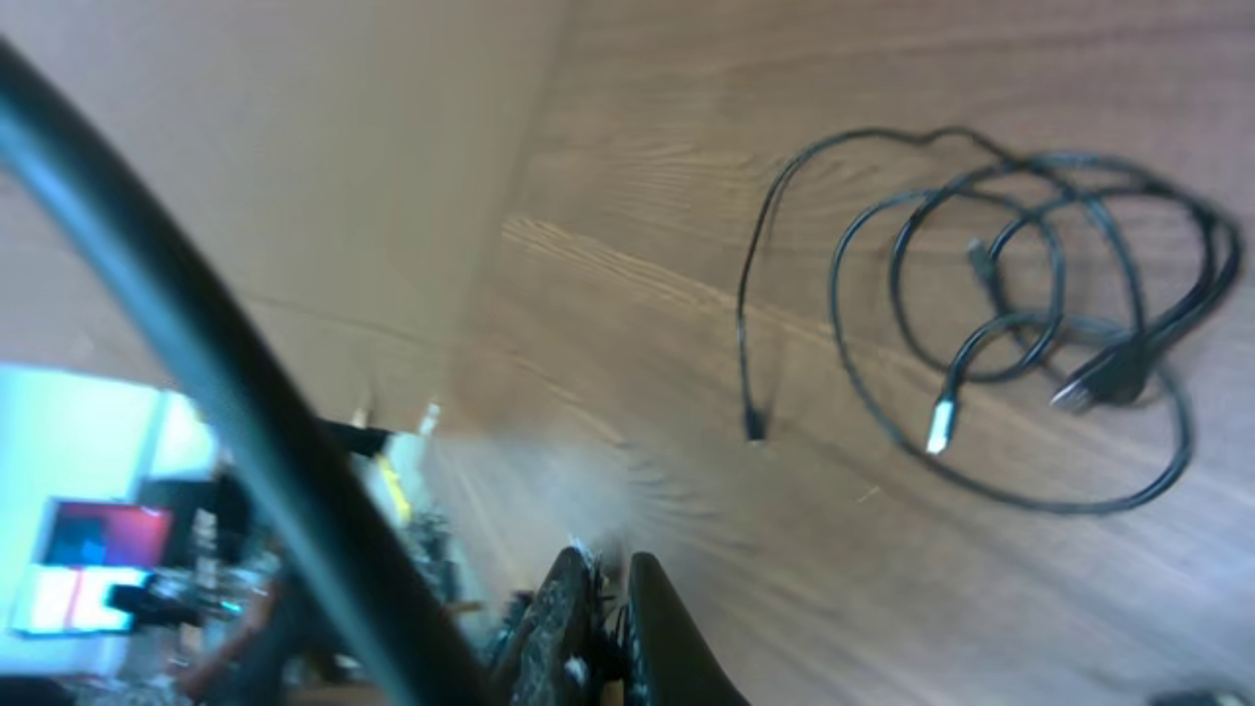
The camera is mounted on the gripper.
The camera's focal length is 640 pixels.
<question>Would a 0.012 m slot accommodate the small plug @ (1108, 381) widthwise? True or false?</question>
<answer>False</answer>
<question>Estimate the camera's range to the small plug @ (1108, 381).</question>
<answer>Approximately 0.317 m.</answer>
